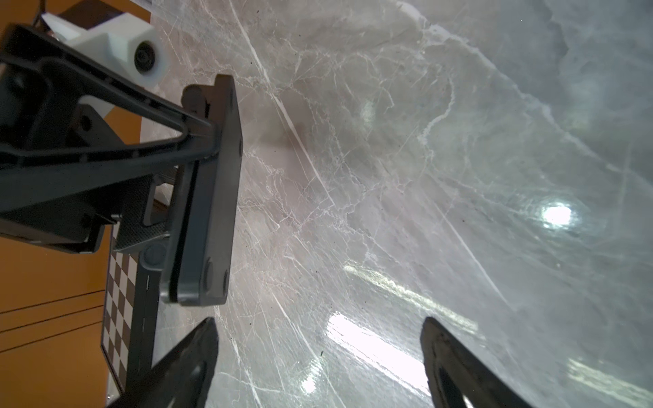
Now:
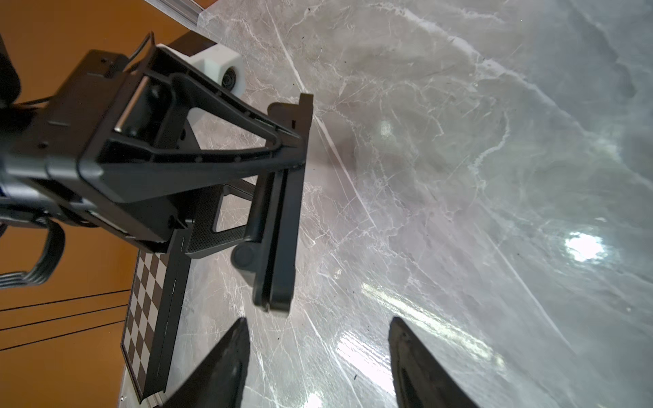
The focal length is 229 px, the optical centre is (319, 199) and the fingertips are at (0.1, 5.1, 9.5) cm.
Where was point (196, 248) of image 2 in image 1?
[124, 244]
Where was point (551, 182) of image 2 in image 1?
[492, 147]
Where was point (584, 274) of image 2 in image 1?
[521, 235]
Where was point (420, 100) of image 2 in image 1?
[371, 71]
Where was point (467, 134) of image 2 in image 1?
[416, 104]
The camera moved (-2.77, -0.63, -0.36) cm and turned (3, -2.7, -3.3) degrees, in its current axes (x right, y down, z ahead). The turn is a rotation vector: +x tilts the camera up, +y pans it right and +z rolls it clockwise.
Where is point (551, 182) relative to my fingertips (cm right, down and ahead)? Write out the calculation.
Same point in image 1: (492, 147)
Lens distortion: small
Without the rotation = (492, 147) rotated by (-3, 2.7, 3.3) degrees = (510, 168)
Parallax in x = 510 - 551 = -41 px
Pixels from centre = 510 - 319 = 191 px
Depth = (focal length * move right - pixels from centre * move ahead) / parallax = (229 * (-2.77) - 191 * (-0.36)) / (-41) = (-634.33 - (-68.76)) / (-41) = -565.57 / (-41) = 13.8 cm
Right of the camera ≈ 14.1 cm
Down from the camera ≈ -0.9 cm
From the fingertips = (right, down, depth) - fingertips = (14.1, -0.9, 13.8) - (0.1, 5.1, 9.5) = (14.0, -6.0, 4.3) cm
Is that point where the fingertips would close? no
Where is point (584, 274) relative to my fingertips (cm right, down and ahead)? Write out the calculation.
Same point in image 1: (521, 235)
Lens distortion: small
Without the rotation = (521, 235) rotated by (-3, 2.7, 3.3) degrees = (541, 262)
Parallax in x = 541 - 584 = -43 px
Pixels from centre = 541 - 319 = 222 px
Depth = (focal length * move right - pixels from centre * move ahead) / parallax = (229 * (-2.77) - 222 * (-0.36)) / (-43) = (-634.33 - (-79.92)) / (-43) = -554.41 / (-43) = 12.9 cm
Right of the camera ≈ 15.0 cm
Down from the camera ≈ 4.0 cm
From the fingertips = (right, down, depth) - fingertips = (15.0, 4.0, 12.9) - (0.1, 5.1, 9.5) = (14.9, -1.1, 3.4) cm
Is that point where the fingertips would close? no
